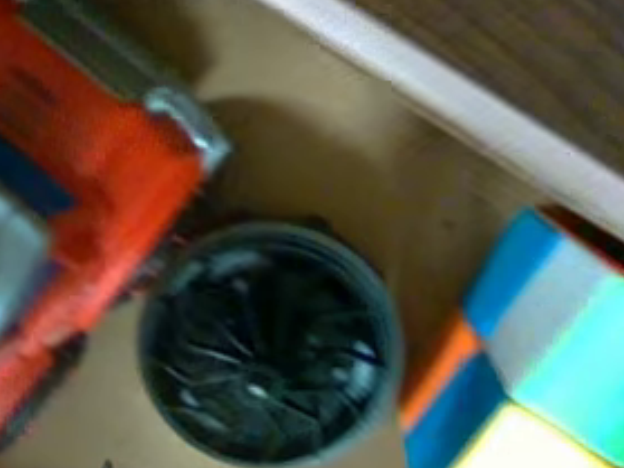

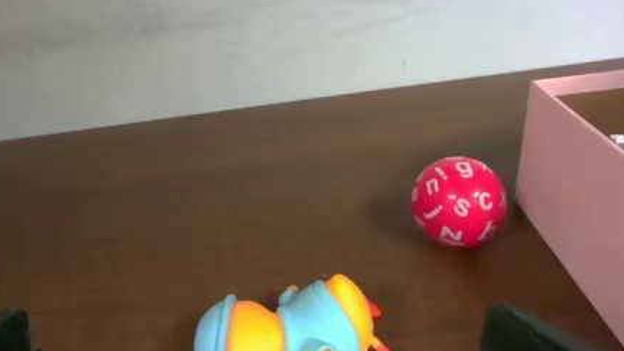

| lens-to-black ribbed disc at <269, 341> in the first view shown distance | 5.5 inches |
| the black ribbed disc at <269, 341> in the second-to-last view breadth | 2.0 inches |
